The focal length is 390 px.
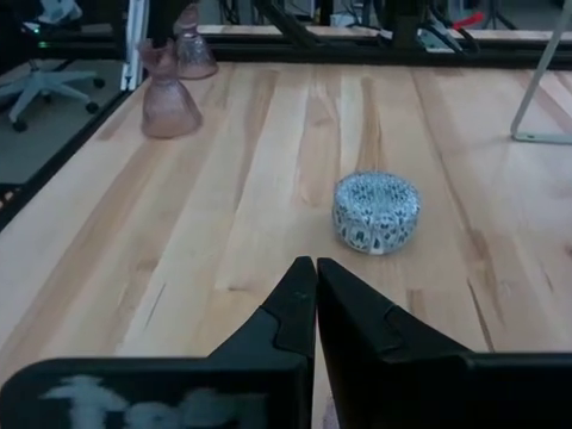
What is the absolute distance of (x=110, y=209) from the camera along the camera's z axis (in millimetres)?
328

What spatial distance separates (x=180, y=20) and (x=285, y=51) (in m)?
0.15

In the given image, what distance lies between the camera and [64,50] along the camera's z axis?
609 millimetres

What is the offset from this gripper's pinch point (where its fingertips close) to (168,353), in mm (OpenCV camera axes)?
(-80, 64, 120)

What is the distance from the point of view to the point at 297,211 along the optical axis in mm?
323

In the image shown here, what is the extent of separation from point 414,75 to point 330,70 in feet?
0.38

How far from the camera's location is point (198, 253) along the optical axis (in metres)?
0.29

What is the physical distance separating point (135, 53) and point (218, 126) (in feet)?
0.65

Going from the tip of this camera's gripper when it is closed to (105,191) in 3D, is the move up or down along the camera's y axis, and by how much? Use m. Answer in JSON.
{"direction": "up", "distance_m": 0.039}

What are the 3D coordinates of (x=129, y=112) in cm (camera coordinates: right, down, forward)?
(-18.7, -12.2, 46.0)

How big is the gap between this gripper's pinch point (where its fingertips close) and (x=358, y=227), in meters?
0.16

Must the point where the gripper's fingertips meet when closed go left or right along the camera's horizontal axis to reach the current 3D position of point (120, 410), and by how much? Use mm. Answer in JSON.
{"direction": "left", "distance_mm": 25}

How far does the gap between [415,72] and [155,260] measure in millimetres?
441

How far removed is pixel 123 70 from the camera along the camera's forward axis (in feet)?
1.70

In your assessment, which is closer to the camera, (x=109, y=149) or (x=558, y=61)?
(x=109, y=149)

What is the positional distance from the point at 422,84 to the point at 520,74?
14.5 centimetres

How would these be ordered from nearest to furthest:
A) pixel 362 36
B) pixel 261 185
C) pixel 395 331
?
pixel 395 331, pixel 261 185, pixel 362 36

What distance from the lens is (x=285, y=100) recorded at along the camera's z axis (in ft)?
1.57

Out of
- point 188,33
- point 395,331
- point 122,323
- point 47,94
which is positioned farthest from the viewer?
point 47,94

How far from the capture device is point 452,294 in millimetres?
259

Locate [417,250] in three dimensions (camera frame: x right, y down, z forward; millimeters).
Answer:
(98, 27, 289)

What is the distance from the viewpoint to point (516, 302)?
0.831 ft

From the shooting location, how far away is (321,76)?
53.1cm

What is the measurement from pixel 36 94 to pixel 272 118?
2.39m

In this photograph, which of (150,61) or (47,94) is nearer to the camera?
(150,61)

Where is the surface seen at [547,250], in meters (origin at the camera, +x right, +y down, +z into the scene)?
(0.195, 0.027, 0.287)

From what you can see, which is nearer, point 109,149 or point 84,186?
point 84,186
